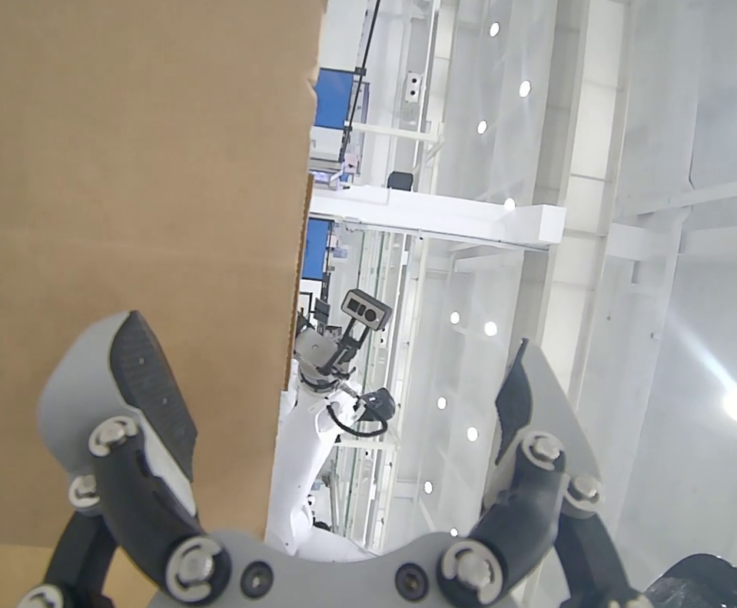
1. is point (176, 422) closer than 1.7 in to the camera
no
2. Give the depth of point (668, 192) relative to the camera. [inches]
approximately 168.2 in
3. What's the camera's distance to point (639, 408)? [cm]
approximately 443.7 cm
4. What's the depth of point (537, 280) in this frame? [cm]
approximately 549.6 cm
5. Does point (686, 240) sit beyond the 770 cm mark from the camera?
no
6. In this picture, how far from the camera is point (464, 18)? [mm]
approximately 6321 mm
